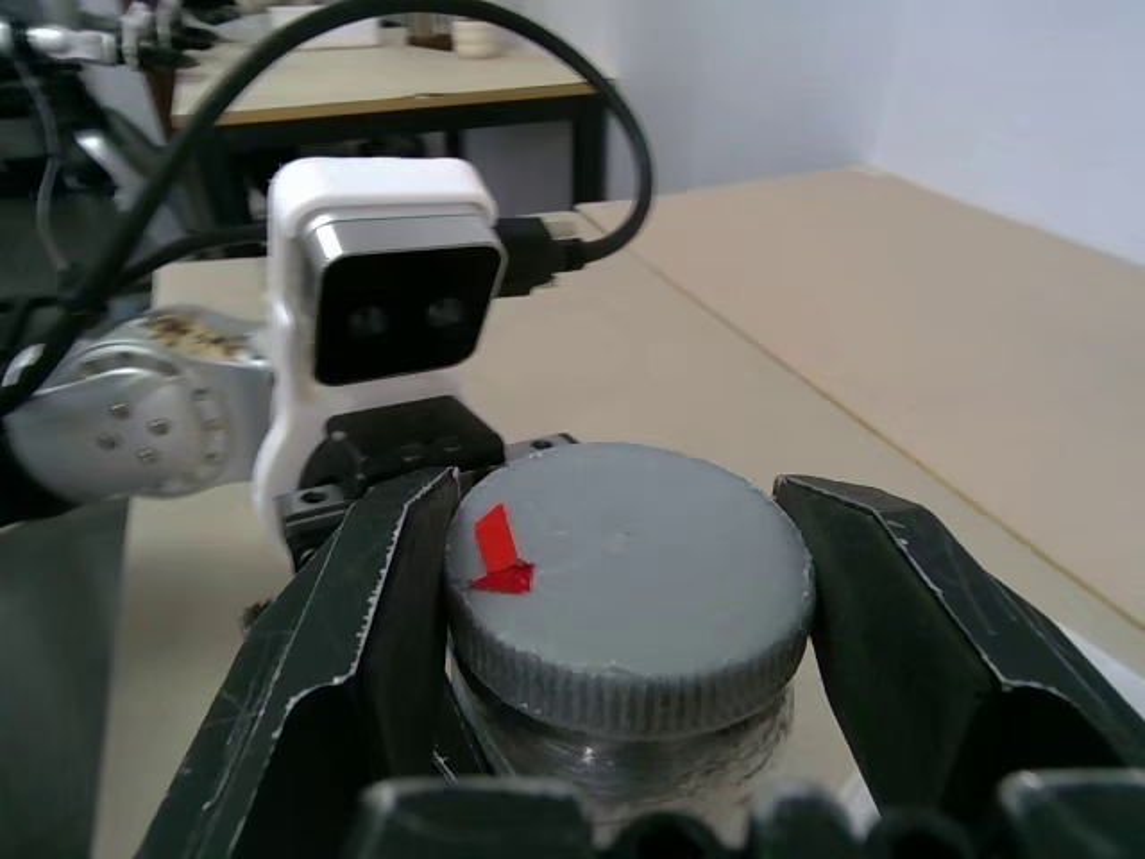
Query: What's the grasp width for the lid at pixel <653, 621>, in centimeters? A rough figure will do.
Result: Somewhere near 4 centimeters.
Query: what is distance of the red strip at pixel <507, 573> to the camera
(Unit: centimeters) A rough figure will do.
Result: It's roughly 8 centimeters from the lens.
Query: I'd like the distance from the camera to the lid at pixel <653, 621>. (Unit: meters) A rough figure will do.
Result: The depth is 0.08 meters.
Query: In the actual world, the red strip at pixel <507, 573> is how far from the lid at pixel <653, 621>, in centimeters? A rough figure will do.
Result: Roughly 2 centimeters.
